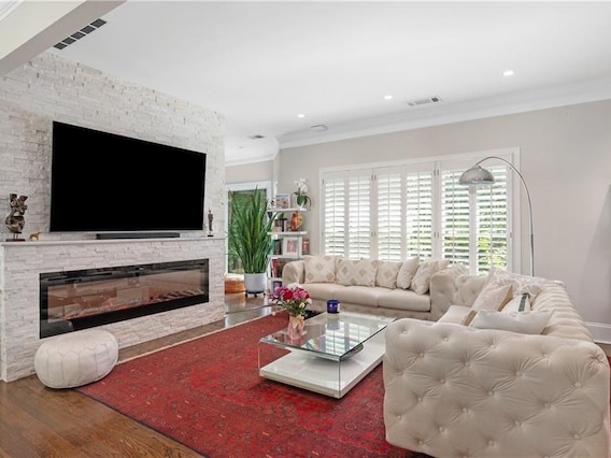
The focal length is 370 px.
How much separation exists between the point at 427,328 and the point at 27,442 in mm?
2404

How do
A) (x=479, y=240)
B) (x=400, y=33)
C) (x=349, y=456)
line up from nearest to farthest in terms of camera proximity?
1. (x=349, y=456)
2. (x=400, y=33)
3. (x=479, y=240)

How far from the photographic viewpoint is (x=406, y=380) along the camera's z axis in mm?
1847

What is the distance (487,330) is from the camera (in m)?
1.76

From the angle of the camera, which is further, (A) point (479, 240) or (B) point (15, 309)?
(A) point (479, 240)

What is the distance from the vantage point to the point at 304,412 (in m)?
2.47

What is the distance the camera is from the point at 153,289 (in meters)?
4.23

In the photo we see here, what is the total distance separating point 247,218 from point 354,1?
4.33 m

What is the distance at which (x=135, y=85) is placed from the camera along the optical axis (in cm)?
419

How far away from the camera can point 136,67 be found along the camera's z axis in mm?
3769

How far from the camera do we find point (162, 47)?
11.0ft

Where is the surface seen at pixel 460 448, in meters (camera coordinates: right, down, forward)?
(0.72, 1.02, 1.71)

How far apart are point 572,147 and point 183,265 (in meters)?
4.83

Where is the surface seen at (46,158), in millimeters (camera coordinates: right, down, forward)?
(-2426, -661, 3439)

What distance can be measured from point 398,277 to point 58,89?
14.0 feet

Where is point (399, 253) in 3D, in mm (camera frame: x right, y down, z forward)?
(1356, 349, 5341)

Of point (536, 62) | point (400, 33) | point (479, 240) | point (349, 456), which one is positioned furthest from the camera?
point (479, 240)

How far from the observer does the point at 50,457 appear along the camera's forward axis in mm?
2021

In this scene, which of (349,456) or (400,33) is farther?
(400,33)

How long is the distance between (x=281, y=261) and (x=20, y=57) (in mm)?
4466

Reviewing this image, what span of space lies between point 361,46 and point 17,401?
397 centimetres

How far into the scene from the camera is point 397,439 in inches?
74.0

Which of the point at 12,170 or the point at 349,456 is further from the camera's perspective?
the point at 12,170
